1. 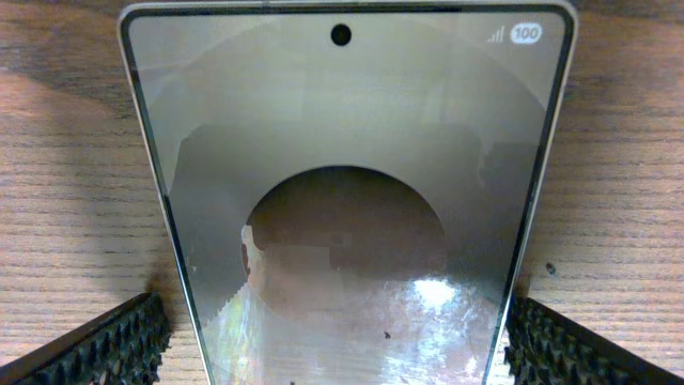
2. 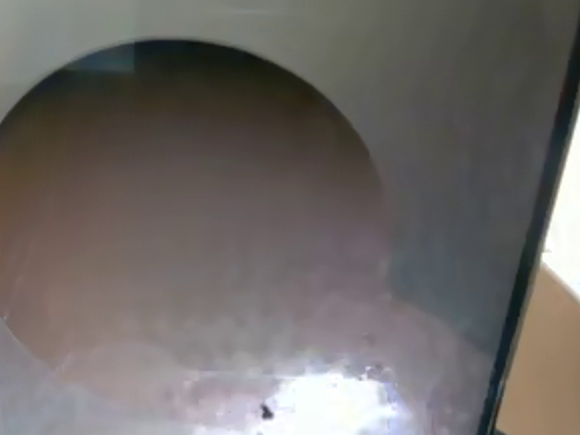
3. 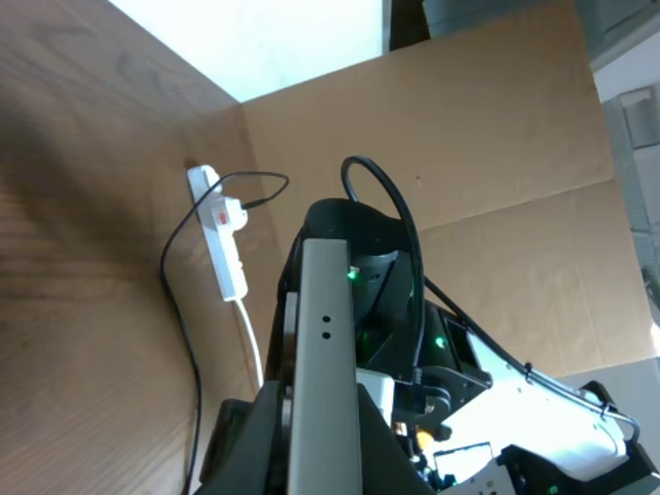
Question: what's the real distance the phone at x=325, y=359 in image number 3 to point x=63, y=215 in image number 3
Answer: 376 mm.

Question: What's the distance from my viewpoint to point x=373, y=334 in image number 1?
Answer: 96 mm.

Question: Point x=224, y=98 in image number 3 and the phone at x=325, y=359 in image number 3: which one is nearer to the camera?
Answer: The phone at x=325, y=359 in image number 3.

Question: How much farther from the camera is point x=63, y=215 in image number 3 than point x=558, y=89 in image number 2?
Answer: 310 mm.

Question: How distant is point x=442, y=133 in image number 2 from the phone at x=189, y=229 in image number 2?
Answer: 29 mm.

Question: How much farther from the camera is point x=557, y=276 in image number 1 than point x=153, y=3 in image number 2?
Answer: 28 mm.

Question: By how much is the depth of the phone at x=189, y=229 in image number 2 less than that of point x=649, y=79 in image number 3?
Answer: 2467 mm.

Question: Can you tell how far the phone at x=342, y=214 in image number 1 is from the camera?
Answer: 78 mm.

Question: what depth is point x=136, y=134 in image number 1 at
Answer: 75 mm.

